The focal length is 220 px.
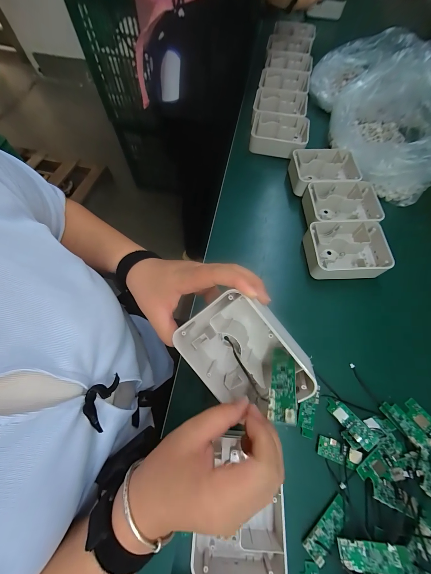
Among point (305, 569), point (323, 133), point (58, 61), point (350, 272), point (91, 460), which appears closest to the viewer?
point (91, 460)

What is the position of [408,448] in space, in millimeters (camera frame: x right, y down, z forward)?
(257, 216, 300)

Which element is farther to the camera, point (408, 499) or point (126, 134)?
point (126, 134)

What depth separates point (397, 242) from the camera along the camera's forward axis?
48.2cm

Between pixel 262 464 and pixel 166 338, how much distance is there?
147 mm

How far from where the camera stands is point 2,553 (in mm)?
150

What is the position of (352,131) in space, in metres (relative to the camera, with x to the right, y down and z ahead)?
(0.297, -0.339, 0.488)

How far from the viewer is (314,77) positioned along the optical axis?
57.8 cm

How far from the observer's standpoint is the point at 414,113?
1.792 feet

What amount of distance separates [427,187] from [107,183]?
59.31 inches

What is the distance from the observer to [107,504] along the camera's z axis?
191 millimetres

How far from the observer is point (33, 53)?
164.2 centimetres

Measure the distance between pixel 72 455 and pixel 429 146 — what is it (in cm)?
65.8

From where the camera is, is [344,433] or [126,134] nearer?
[344,433]

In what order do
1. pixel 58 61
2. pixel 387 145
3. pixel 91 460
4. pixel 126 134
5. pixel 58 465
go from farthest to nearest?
pixel 58 61 → pixel 126 134 → pixel 387 145 → pixel 91 460 → pixel 58 465

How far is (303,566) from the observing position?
0.843ft

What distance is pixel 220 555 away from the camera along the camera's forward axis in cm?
25.8

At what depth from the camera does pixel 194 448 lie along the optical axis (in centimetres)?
18.2

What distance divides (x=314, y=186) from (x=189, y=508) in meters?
0.50

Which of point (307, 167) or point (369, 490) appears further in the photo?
point (307, 167)

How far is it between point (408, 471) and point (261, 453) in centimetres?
26.5

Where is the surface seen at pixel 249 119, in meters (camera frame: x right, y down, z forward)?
(0.085, -0.411, 0.552)

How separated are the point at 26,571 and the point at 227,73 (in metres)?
0.85
